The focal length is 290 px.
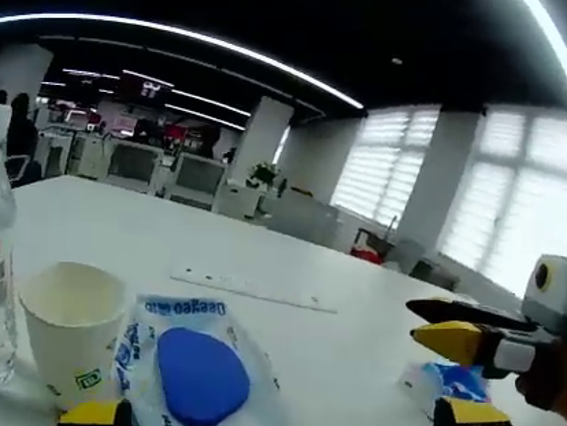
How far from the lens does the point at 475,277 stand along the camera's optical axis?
2.068 metres

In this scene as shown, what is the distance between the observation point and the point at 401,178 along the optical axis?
11.661 feet

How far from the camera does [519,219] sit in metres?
1.838

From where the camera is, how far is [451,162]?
2.794 metres

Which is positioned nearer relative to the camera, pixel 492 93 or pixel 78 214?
pixel 78 214

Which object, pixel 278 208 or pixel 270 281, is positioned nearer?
pixel 270 281

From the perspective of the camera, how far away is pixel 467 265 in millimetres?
2210

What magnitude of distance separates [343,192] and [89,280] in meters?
4.777

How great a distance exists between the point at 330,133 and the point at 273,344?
20.215 ft

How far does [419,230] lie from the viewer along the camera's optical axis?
115.02 inches

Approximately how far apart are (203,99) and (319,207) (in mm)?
4593

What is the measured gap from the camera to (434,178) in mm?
2967

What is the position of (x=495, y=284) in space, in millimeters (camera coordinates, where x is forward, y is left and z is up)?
(1860, -1733, -493)

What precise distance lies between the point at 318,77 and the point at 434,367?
4.551m

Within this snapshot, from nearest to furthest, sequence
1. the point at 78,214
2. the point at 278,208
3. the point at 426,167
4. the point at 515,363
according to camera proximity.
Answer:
1. the point at 515,363
2. the point at 78,214
3. the point at 278,208
4. the point at 426,167

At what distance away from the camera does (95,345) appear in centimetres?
11.7

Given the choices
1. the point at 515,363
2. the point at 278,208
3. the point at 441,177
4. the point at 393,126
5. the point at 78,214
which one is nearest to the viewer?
the point at 515,363

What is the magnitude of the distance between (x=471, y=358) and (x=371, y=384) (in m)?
0.179

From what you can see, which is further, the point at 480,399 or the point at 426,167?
the point at 426,167

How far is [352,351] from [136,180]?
7.584 feet

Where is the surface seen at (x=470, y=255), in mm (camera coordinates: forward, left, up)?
(2226, -1696, -311)

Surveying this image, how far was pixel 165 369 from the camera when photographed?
0.190 m

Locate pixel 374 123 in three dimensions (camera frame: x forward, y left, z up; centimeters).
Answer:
(466.2, -152.4, 157.4)
